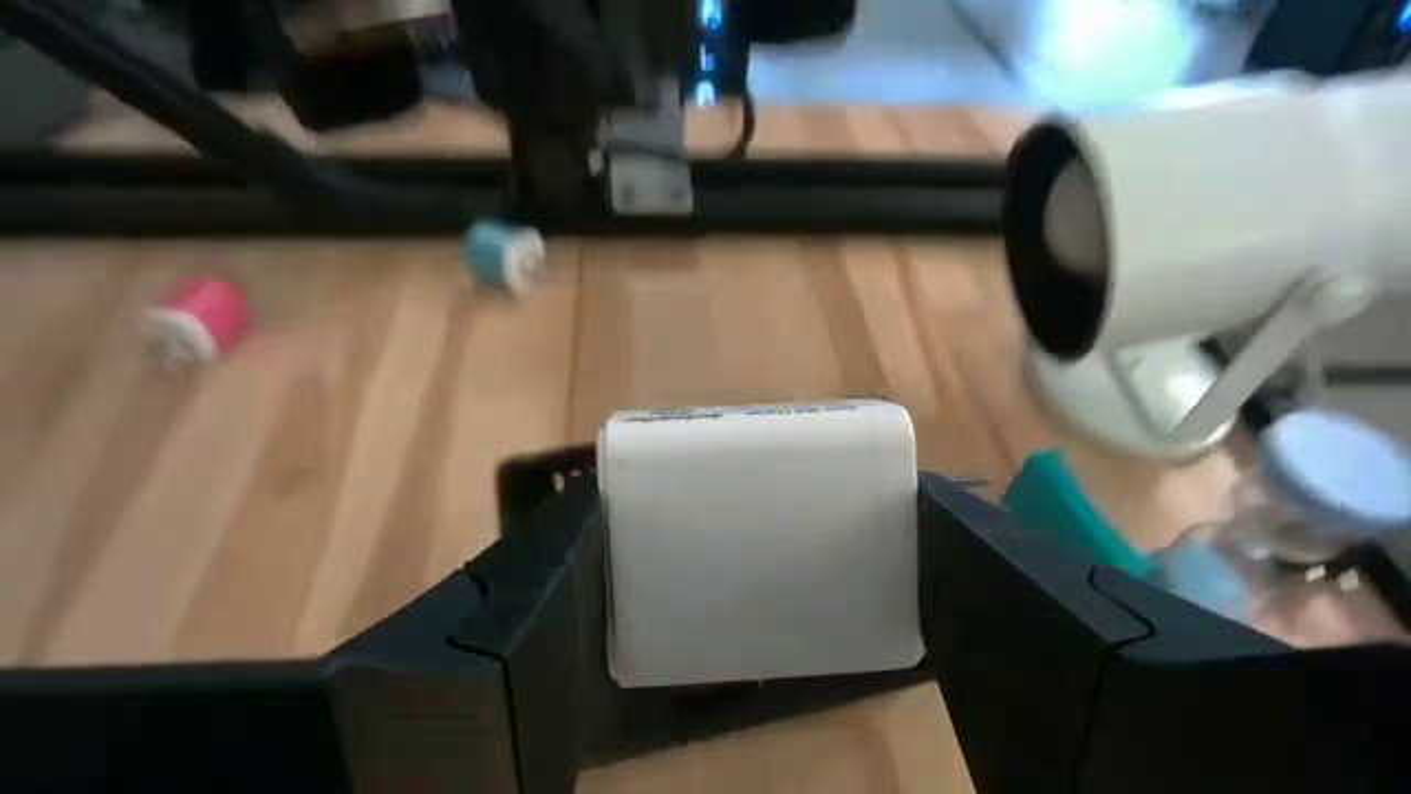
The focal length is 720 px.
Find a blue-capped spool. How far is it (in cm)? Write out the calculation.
Location: (501, 245)
Endpoints: (464, 248), (542, 265)
Span in pixels = sqrt((542 - 464)^2 + (265 - 248)^2) = 80 px
True span: about 4.4 cm
Depth = focal length * true span / span in pixels = 720 * 4.4 / 80 = 39.6 cm
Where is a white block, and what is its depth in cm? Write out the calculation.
Location: (757, 495)
Endpoints: (753, 410), (769, 678)
Span in pixels = sqrt((769 - 753)^2 + (678 - 410)^2) = 268 px
True span: about 3.8 cm
Depth = focal length * true span / span in pixels = 720 * 3.8 / 268 = 10.2 cm
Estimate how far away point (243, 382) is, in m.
0.36
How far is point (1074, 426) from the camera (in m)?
0.36
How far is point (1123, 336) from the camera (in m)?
0.29
